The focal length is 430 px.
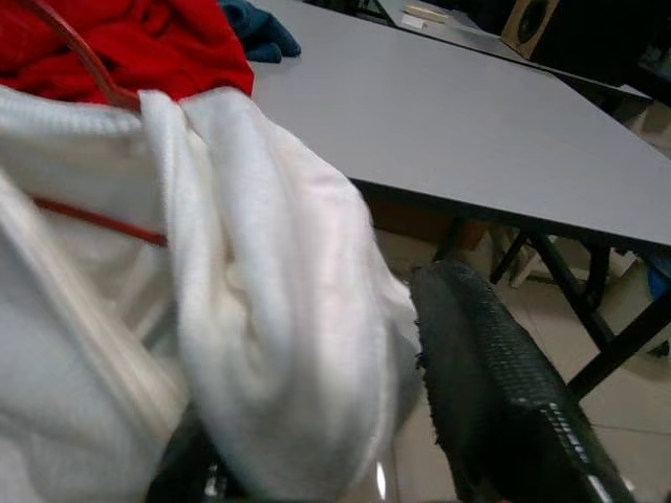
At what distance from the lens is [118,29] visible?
352mm

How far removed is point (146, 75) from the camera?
0.342 meters

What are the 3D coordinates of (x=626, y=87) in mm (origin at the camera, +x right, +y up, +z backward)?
(747, 409, -1067)

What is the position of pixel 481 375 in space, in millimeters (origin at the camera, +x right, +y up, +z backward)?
(22, -19, -62)

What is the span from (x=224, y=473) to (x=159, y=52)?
392 millimetres

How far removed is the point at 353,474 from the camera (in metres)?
0.062

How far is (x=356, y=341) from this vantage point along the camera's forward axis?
0.219 feet

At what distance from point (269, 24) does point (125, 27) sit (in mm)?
182

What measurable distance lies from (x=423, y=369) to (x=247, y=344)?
0.034m

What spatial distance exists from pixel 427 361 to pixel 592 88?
4.057ft

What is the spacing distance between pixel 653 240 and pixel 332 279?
45.3 cm

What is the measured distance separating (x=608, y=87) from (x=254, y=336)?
1.274 metres

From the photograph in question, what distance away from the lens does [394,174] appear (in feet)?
1.204

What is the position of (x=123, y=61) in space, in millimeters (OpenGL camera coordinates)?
(-171, 150, -337)

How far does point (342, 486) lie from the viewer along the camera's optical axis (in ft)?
0.201

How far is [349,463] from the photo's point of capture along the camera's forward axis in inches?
2.45

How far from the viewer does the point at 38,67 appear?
309 mm

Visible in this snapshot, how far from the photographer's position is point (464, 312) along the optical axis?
2.73 inches
